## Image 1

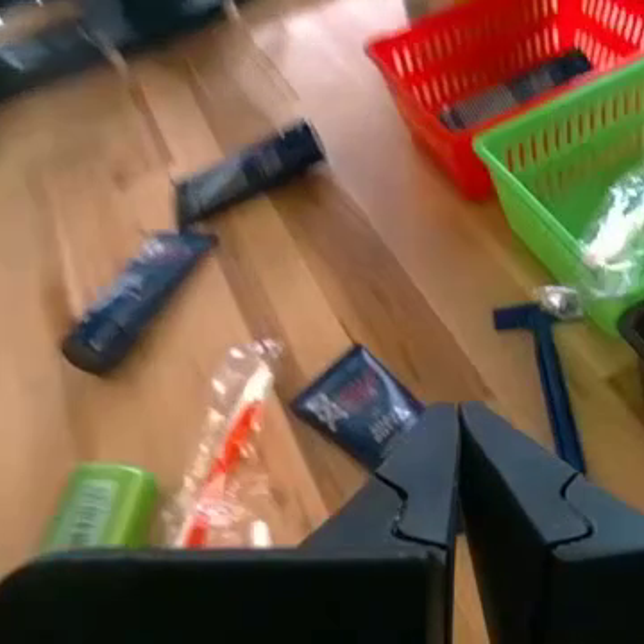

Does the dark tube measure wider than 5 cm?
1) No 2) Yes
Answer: 1
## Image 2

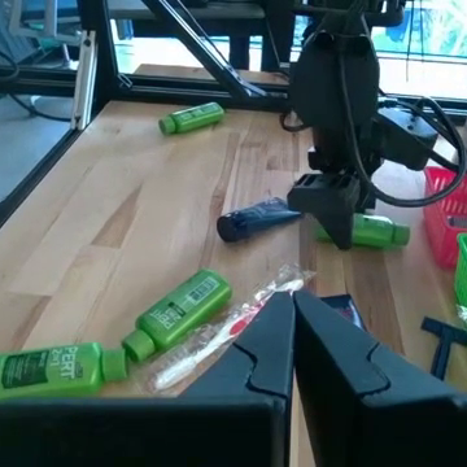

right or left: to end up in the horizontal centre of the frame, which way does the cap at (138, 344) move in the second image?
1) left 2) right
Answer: 2
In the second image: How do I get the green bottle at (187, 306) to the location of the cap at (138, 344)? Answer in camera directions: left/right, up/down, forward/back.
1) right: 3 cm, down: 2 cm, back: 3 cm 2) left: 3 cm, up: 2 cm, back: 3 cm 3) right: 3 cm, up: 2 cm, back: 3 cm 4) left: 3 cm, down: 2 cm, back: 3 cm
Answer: 4
